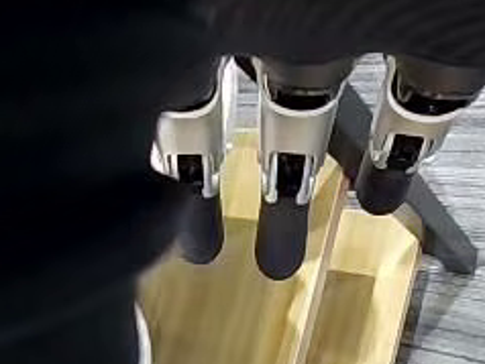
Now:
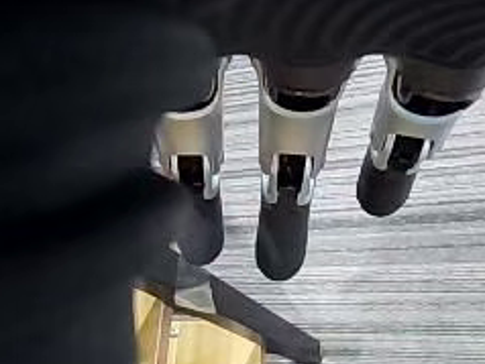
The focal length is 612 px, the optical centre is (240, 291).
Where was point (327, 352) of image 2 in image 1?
[483, 263]
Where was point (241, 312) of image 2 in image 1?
[411, 198]
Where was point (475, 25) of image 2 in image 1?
on the gripper
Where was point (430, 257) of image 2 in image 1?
out of view
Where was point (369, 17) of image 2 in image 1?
on the gripper
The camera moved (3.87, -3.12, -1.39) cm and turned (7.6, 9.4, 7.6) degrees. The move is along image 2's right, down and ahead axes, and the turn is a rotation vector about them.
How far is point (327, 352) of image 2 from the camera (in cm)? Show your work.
Same point in image 1: (483, 263)
Lens distortion: small
Corrected for the turn = (483, 263) rotated by (-7.6, -9.4, -7.6) degrees = (373, 320)
Parallax in x = 373 − 327 = 46 px
Pixels from centre = 373 − 240 = 133 px
Depth = (focal length × move right − pixels from centre × move ahead) ÷ parallax = (612 × 3.87 − 133 × (-1.39)) ÷ 46 = (2368.44 − (-184.87)) ÷ 46 = 2553.31 ÷ 46 = 55.5 cm
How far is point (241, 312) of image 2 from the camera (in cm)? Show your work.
Same point in image 1: (411, 198)
Lens distortion: small
Corrected for the turn = (411, 198) rotated by (-7.6, -9.4, -7.6) degrees = (297, 267)
Parallax in x = 297 − 241 = 56 px
Pixels from centre = 297 − 240 = 57 px
Depth = (focal length × move right − pixels from centre × move ahead) ÷ parallax = (612 × 3.87 − 57 × (-1.39)) ÷ 56 = (2368.44 − (-79.23)) ÷ 56 = 2447.67 ÷ 56 = 43.7 cm
